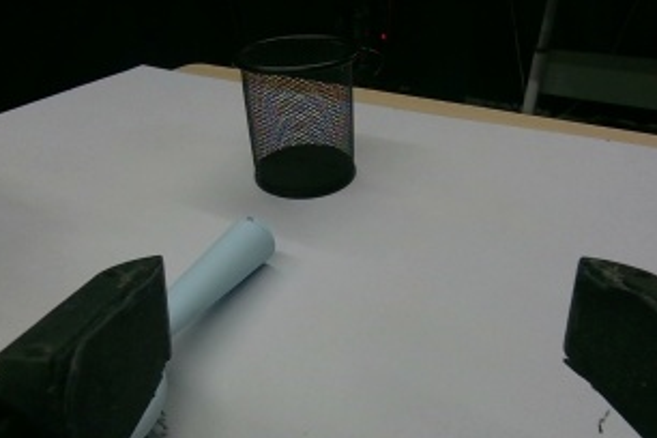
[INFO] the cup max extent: 4.9 in.
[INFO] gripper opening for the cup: 3.0 in.
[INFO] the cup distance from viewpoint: 12.6 in.
